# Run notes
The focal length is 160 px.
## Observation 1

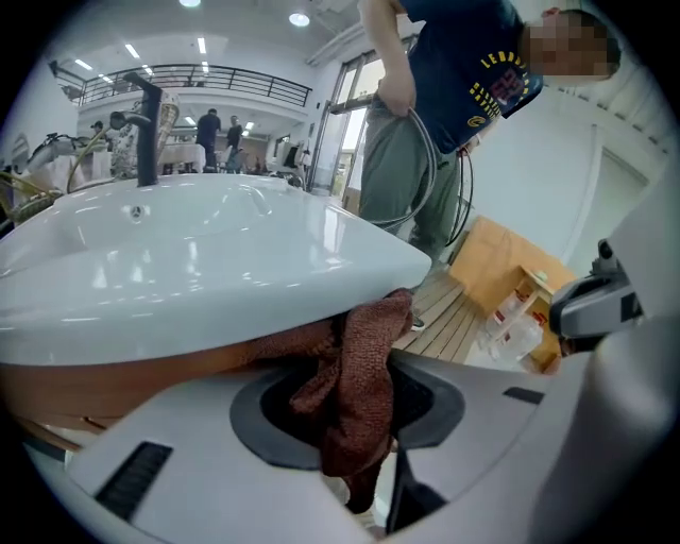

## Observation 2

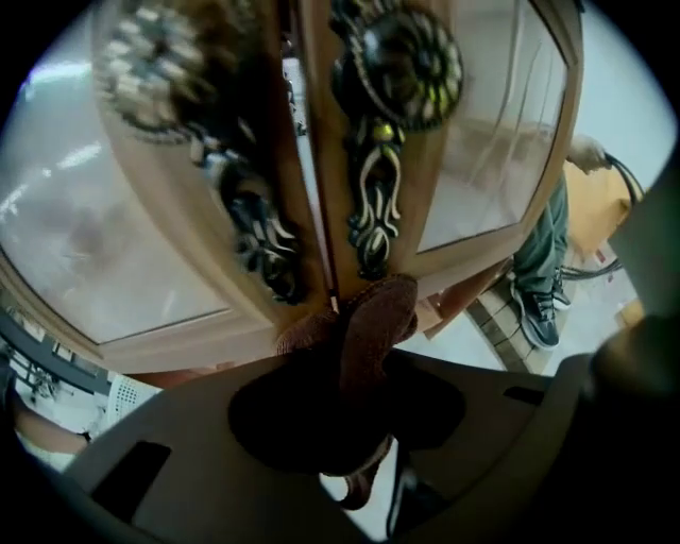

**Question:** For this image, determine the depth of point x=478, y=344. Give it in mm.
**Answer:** About 426mm

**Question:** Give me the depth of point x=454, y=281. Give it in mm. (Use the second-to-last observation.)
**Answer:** About 1771mm

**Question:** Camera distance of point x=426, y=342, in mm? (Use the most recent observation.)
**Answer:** About 439mm

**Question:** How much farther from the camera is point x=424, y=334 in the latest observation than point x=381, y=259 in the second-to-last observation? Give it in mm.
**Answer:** 341mm

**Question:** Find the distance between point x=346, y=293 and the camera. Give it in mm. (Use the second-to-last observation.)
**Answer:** About 95mm

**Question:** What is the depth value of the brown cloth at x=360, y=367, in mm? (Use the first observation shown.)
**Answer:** About 76mm

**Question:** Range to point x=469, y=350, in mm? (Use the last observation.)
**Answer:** About 422mm

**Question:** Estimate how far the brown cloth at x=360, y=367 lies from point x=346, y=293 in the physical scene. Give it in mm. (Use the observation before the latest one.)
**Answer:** About 41mm

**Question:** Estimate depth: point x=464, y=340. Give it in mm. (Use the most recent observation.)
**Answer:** About 440mm

